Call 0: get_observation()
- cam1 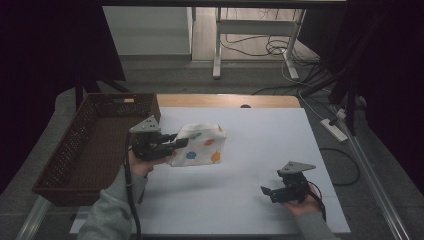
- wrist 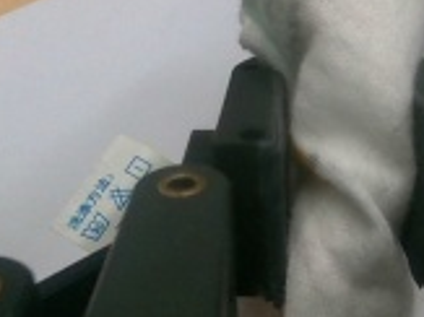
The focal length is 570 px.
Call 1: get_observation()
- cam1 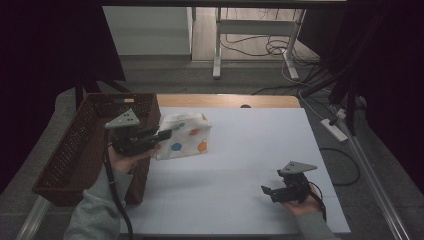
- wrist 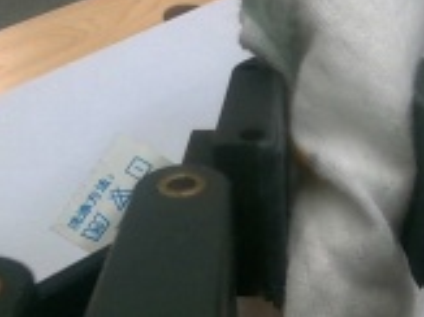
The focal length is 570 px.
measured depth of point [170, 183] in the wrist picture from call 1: 81 millimeters.
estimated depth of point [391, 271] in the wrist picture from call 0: 88 millimeters.
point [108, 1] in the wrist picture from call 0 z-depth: 455 millimeters.
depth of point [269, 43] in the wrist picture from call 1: 104 millimeters.
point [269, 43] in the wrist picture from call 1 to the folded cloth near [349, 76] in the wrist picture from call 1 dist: 21 millimeters.
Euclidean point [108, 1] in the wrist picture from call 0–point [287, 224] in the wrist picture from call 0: 397 millimeters.
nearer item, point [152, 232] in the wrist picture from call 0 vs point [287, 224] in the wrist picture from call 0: Point [152, 232] in the wrist picture from call 0.
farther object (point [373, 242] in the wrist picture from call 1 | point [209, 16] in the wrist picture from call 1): Point [209, 16] in the wrist picture from call 1.
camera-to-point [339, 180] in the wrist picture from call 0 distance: 88 millimeters.
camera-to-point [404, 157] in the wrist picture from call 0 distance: 89 millimeters.
